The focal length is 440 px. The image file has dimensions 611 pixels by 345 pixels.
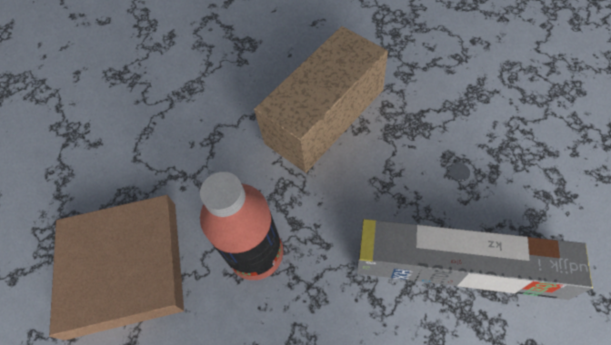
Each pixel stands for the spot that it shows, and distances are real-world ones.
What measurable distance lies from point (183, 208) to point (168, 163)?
60 millimetres

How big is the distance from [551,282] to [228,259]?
0.878 ft

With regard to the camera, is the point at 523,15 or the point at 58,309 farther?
the point at 523,15

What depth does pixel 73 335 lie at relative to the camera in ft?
1.313

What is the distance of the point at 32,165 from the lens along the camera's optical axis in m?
0.505

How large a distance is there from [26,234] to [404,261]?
38.9cm

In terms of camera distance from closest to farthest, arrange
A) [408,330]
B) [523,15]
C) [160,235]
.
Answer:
[408,330] → [160,235] → [523,15]

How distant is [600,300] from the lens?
15.31 inches

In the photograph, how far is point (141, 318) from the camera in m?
0.400

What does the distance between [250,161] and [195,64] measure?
16.5cm

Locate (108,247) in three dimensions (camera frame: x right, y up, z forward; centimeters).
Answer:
(-18.9, -7.2, 42.2)

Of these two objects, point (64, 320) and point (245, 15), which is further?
point (245, 15)

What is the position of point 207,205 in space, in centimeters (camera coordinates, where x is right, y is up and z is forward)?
(-6.8, -2.3, 30.7)

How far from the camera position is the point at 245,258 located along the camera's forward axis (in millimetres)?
362

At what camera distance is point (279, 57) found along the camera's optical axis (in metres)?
0.557

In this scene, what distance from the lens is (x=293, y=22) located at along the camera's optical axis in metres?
0.585

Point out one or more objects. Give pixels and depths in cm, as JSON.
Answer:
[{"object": "bottle", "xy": [240, 226], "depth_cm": 32.7}, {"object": "box", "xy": [322, 97], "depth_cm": 43.7}, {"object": "coin", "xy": [459, 172], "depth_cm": 45.8}]

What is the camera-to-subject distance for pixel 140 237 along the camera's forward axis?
424 mm
